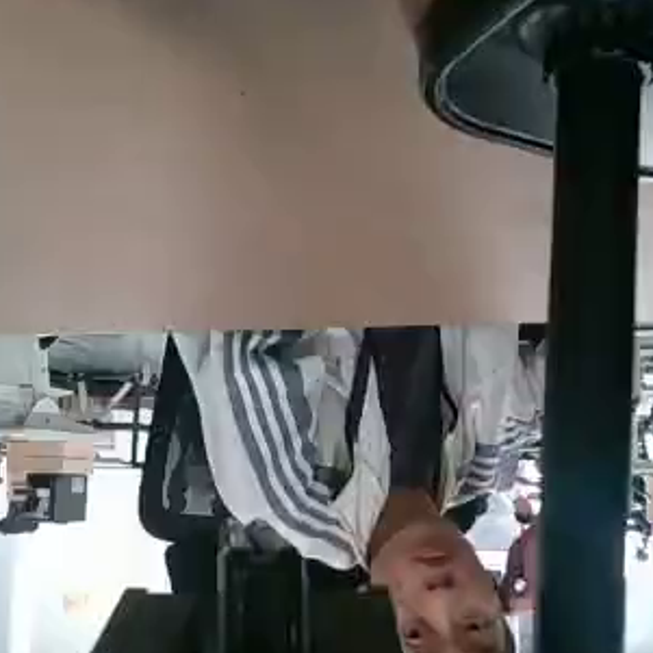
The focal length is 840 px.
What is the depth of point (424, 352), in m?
1.010
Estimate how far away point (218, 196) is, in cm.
35.7
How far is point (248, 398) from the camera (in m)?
0.968
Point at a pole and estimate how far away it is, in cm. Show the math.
Position in the image: (589, 430)
Edges: (548, 395), (630, 397)
Size in pixels = sqrt((630 - 548)**2 + (397 - 395)**2) = 82 px
True size ~ 1.8 cm
Depth = focal length * true size / size in pixels = 840 * 1.8 / 82 = 18.4 cm
